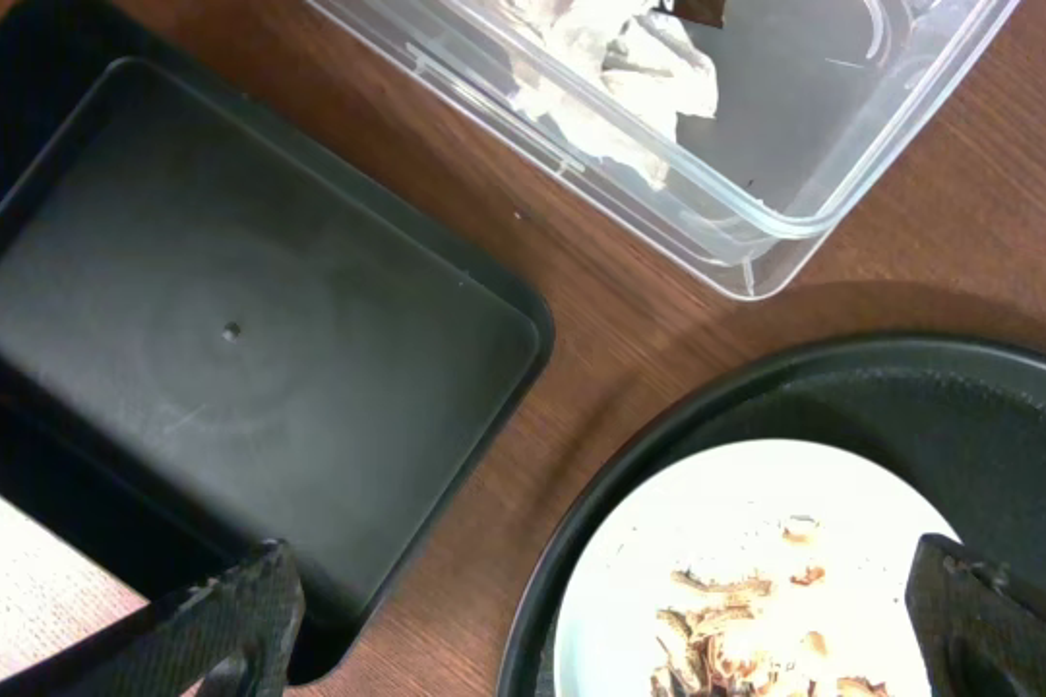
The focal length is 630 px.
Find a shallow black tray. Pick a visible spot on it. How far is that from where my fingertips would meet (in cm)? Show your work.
Where the fingertips would meet: pixel (604, 573), depth: about 9.5 cm
Shallow black tray: pixel (270, 351), depth: about 28.9 cm
Forward = object depth - fingertip depth = 28.9 - 9.5 = 19.4 cm
Right of the fingertips: about -15.6 cm
Down from the fingertips: about -3.4 cm
Straight-line distance = sqrt(forward^2 + right^2 + down^2) = sqrt(19.4^2 + (-15.6)^2 + (-3.4)^2) = 25.1 cm
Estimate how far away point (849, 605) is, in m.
0.273
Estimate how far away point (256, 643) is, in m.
0.083
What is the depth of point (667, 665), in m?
0.273
